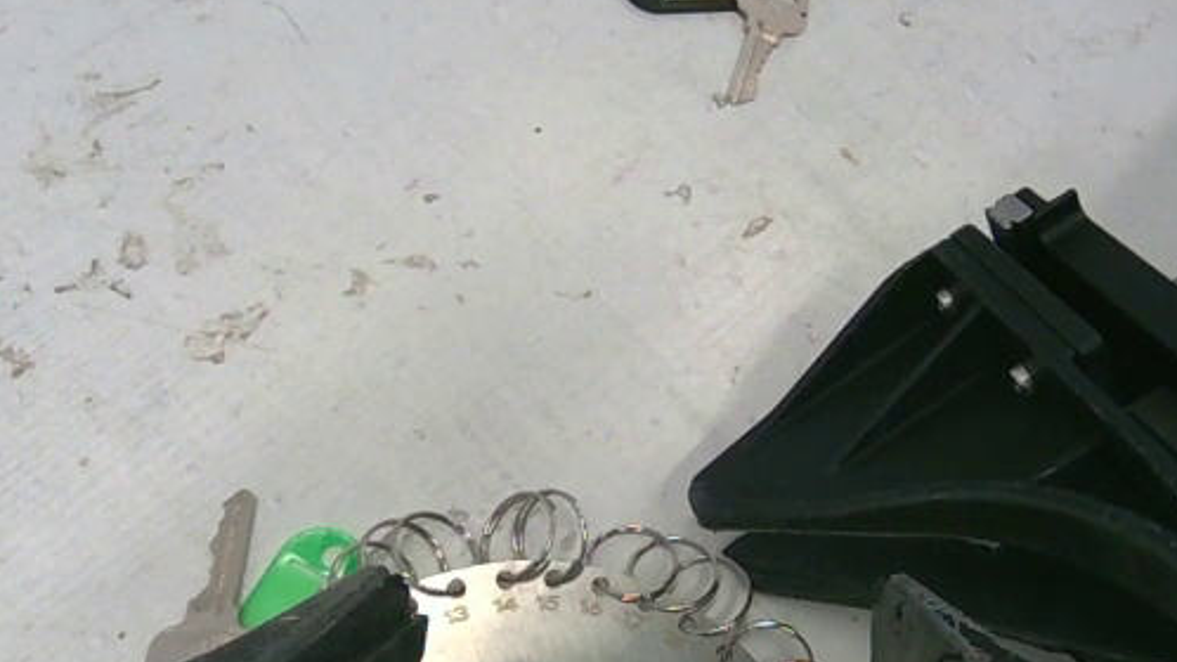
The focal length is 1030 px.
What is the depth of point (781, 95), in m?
0.316
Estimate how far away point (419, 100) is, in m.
0.288
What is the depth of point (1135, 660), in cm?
20.1
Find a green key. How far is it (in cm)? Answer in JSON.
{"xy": [320, 549], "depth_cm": 24.2}
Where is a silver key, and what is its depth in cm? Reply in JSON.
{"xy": [771, 1], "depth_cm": 32.6}
